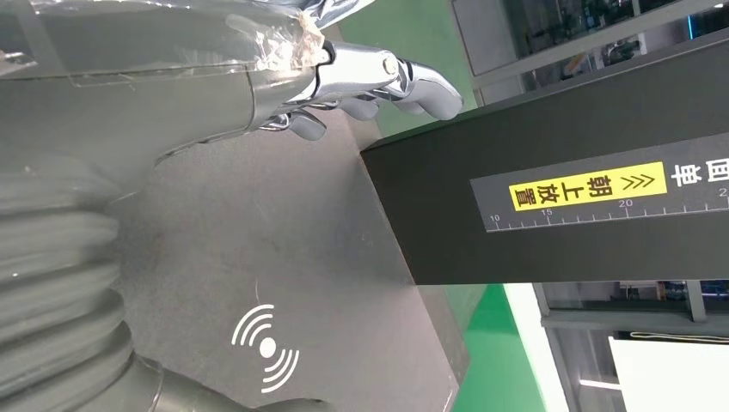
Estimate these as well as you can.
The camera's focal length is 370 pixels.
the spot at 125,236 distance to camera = 17.0 centimetres
